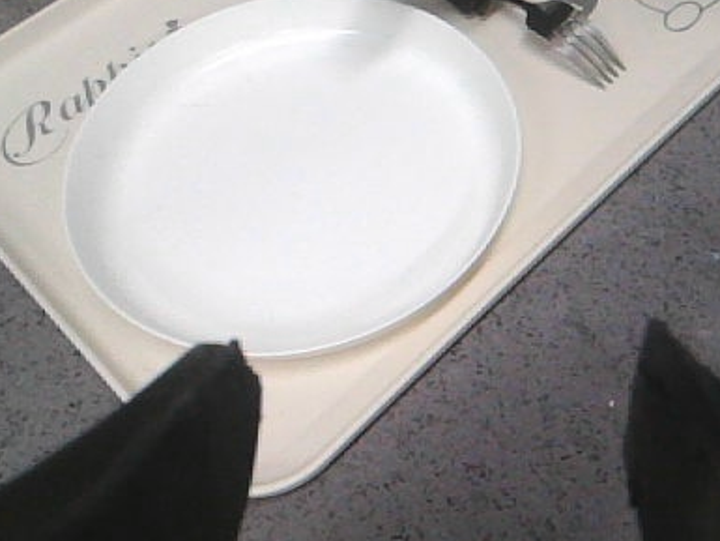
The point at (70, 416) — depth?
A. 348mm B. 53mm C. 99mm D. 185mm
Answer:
A
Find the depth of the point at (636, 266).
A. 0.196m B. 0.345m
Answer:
B
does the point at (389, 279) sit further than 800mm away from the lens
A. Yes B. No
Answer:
B
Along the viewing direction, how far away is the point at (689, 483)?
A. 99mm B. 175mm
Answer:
A
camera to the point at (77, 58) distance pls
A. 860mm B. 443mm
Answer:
B
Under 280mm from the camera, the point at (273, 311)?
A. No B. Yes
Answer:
A
